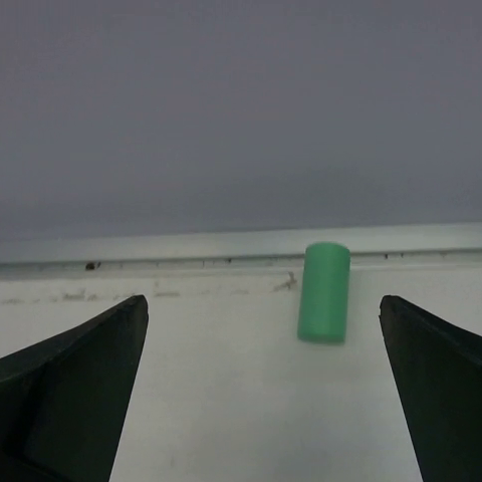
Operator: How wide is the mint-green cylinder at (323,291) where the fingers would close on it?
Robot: 30 millimeters.
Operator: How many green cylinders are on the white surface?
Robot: There is one green cylinder.
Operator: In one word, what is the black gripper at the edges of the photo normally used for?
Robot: Grasping
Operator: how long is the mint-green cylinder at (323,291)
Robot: 68 millimeters.
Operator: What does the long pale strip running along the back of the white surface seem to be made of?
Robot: It seems to be made of metal.
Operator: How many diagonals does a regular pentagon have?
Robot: A regular pentagon has five diagonals.
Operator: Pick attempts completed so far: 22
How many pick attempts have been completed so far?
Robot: 22 pick attempts have been completed so far.
